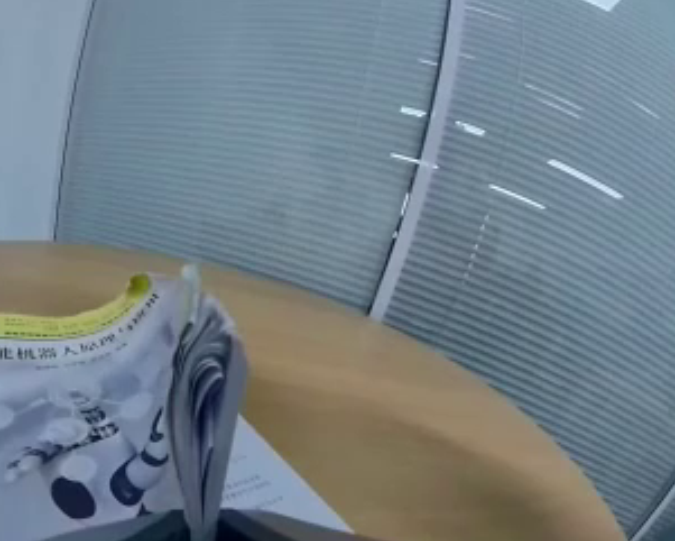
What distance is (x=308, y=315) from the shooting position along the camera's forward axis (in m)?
0.604

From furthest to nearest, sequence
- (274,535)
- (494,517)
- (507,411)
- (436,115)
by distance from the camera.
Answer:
(436,115) > (507,411) > (494,517) > (274,535)

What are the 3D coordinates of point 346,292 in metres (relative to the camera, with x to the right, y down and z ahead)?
(0.023, 0.054, 0.867)

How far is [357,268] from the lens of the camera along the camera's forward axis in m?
0.864

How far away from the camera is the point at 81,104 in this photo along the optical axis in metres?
0.886

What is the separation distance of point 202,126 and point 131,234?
1.253ft

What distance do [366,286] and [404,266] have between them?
10.0cm

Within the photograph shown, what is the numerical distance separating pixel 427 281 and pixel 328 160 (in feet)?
1.192

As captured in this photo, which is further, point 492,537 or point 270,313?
point 270,313

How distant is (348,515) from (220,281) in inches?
21.30

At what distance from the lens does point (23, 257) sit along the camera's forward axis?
39.5 centimetres

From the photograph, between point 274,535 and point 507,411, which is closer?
point 274,535

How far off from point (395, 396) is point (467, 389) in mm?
191

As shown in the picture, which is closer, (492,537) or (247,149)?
(492,537)

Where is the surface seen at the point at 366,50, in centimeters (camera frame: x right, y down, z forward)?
(10.1, -53.1, 83.1)

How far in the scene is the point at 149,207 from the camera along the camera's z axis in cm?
89.4

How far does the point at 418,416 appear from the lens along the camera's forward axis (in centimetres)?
34.4

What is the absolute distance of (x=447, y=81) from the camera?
31.78 inches

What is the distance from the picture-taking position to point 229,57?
33.54 inches

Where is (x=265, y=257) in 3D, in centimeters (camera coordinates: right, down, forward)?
(-18.0, -3.8, 87.9)

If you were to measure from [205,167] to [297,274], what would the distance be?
382 millimetres

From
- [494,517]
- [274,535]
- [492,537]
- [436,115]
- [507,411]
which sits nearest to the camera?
[274,535]

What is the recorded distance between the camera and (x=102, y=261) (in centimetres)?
51.0
